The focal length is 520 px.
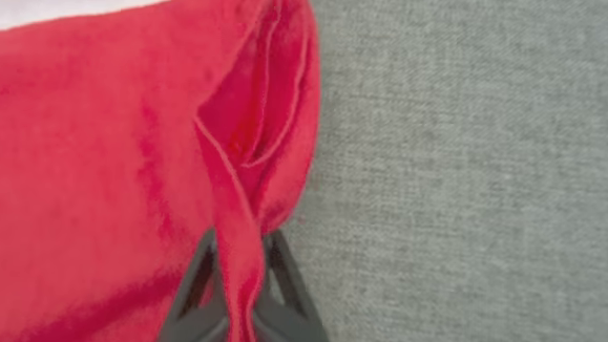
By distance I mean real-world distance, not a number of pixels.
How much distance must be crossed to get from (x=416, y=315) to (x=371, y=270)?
13mm

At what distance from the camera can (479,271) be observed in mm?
114

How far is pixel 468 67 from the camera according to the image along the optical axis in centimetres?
13.6

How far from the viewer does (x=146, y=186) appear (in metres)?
0.113

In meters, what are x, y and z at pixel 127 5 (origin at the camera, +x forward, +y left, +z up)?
(0.137, 0.047, 0.045)

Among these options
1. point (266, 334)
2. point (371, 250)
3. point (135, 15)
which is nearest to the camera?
point (266, 334)

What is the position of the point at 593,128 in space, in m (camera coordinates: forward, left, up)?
(0.130, -0.066, 0.010)

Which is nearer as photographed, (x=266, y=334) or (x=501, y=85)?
(x=266, y=334)

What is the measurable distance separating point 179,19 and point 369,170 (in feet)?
0.207

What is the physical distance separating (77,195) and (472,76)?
0.099 meters

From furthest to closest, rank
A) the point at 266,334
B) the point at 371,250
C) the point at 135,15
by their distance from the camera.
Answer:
the point at 135,15, the point at 371,250, the point at 266,334

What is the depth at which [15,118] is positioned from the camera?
120mm

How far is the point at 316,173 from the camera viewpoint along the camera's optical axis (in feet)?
0.396

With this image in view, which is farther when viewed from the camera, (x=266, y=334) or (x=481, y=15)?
(x=481, y=15)

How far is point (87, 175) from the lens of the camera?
0.377 ft

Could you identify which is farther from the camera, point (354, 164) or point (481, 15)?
point (481, 15)

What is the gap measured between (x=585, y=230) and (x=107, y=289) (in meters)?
0.102

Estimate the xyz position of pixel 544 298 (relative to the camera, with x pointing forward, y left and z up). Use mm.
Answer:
(112, -49, -26)

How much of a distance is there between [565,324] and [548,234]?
0.062 feet

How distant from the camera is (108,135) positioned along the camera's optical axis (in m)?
0.119

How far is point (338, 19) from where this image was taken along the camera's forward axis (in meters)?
0.140

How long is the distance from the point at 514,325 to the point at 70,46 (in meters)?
0.123

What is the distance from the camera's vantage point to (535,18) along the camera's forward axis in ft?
0.472
